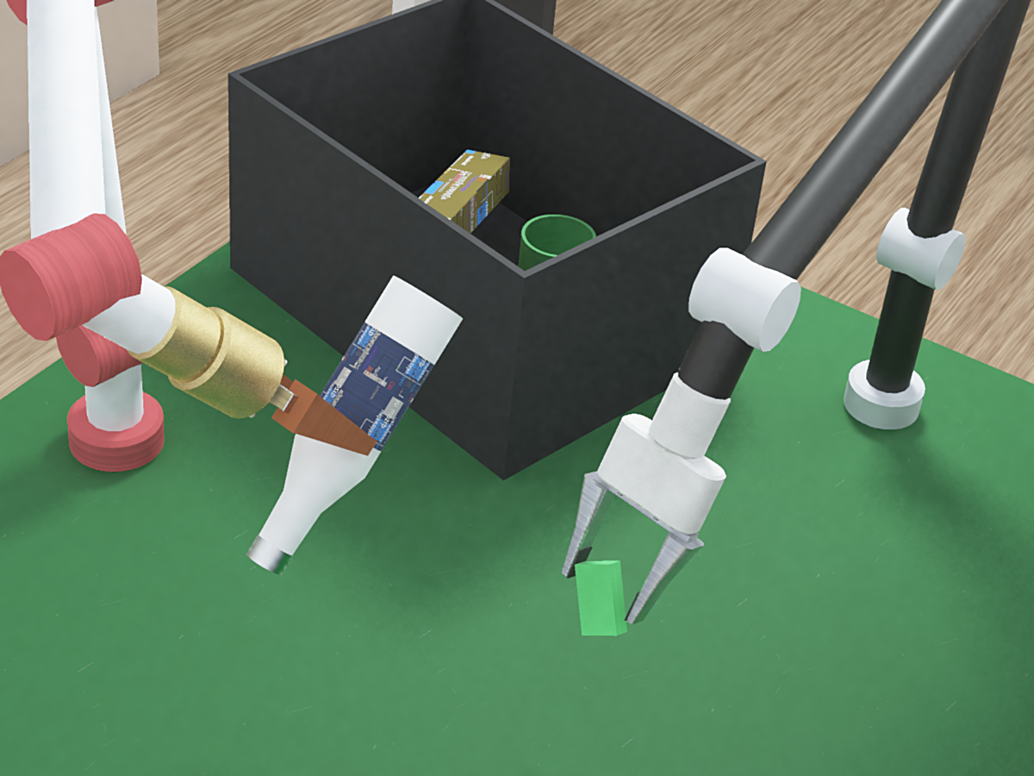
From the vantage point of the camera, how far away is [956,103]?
1.682m

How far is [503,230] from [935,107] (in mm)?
1841

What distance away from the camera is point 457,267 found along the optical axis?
1680 millimetres

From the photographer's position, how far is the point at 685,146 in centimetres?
184.7

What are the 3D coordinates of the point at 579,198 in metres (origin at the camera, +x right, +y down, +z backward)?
(0.063, -0.189, -1.991)

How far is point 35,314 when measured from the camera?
1258 millimetres

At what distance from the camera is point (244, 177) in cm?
188.0

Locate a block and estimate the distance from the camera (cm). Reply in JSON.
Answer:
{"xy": [601, 597], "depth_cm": 147.9}

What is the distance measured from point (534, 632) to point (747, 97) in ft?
7.234

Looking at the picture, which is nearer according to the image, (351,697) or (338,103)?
(351,697)

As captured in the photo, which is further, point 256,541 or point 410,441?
point 410,441

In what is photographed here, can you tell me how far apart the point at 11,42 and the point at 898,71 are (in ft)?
6.620

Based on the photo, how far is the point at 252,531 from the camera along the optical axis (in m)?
1.676

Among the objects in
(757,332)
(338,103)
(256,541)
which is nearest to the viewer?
(757,332)

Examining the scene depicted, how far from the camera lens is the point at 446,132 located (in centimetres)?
208.2

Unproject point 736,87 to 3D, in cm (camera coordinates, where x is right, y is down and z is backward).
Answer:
(40.5, -55.5, -367.4)

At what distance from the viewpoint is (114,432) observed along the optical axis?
1708 millimetres

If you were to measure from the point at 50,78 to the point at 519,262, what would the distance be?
650 millimetres
